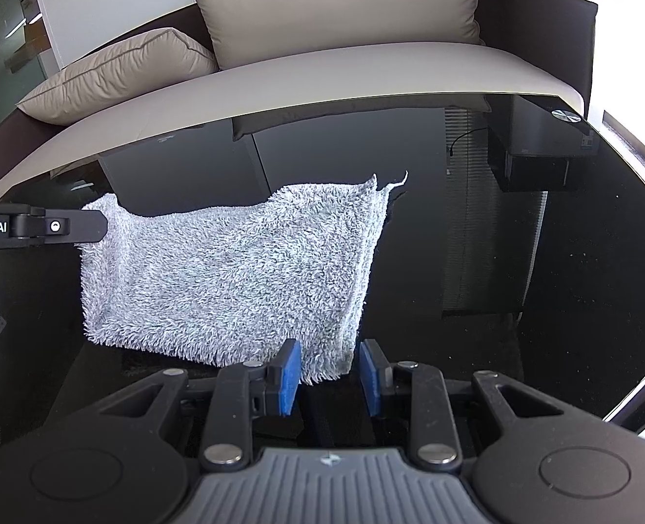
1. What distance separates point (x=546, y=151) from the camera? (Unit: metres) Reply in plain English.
0.311m.
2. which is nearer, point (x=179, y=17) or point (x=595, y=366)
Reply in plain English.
Point (x=595, y=366) is nearer.
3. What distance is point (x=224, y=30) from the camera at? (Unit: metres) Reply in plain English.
1.039m, roughly.
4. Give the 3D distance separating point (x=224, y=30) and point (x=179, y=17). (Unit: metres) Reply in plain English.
Close to 0.294m.
